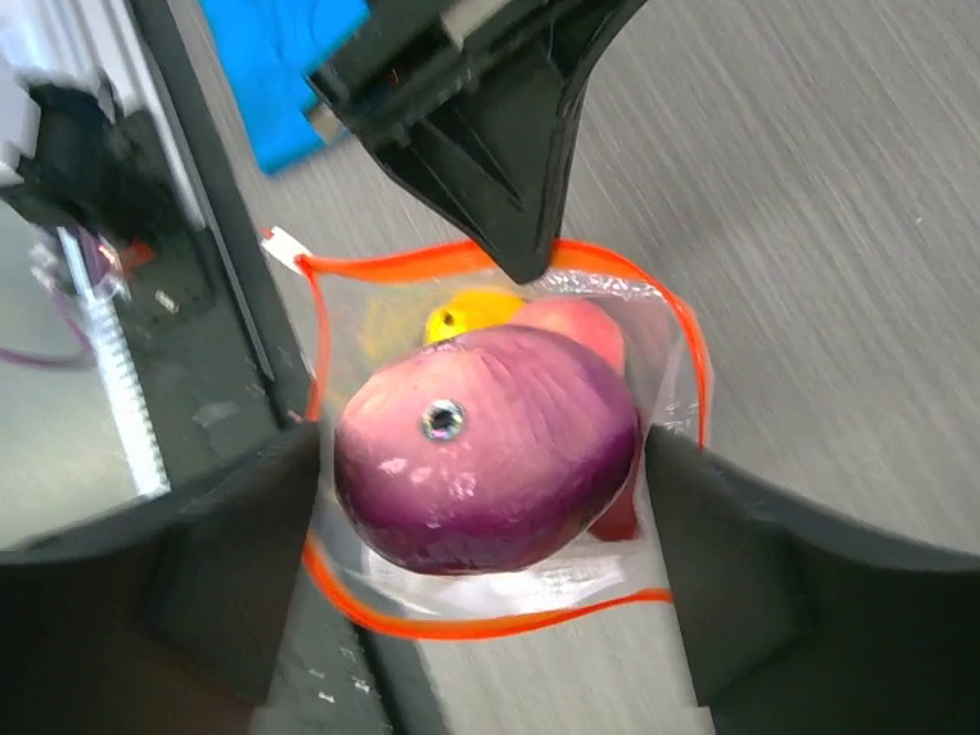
Determine how far the end effector tips are from the glossy purple toy fruit. (Unit: cm) Return JSON. Answer: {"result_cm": 2.5}
